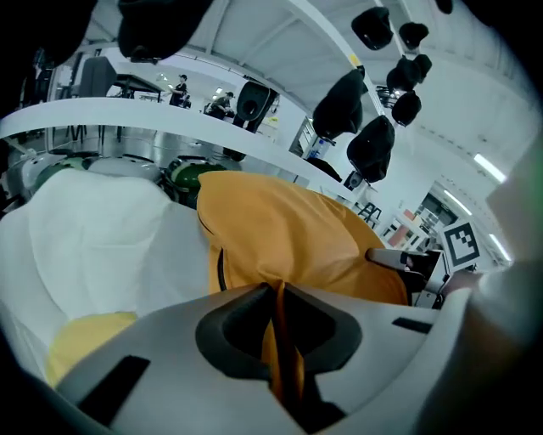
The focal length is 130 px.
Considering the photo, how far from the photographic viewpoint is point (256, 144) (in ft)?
0.86

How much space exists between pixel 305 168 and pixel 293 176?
82.3 centimetres

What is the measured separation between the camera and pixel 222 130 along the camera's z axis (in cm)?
21.2

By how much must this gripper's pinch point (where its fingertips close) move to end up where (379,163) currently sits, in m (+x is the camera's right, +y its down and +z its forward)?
(0.550, -0.348, 0.423)

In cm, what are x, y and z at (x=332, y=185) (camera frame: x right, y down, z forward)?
(24.6, -14.3, 50.8)

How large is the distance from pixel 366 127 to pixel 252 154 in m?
0.49

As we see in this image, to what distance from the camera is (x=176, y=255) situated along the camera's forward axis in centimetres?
19.3

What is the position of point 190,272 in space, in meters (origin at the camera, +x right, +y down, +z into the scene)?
(-0.143, 0.091, 0.187)

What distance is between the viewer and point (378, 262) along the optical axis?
16.8cm

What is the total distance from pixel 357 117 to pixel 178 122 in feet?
1.35

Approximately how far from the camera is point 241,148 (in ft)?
0.84

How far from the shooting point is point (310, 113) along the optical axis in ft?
2.62

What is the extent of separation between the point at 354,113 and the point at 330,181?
270 mm

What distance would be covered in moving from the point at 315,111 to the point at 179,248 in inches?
18.07

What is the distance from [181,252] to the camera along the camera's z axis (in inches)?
7.83

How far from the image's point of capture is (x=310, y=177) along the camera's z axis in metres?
0.41

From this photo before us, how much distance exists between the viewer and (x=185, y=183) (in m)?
0.46

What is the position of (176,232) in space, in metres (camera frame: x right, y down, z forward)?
(-0.193, 0.026, 0.217)

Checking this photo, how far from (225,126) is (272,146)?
0.384 feet
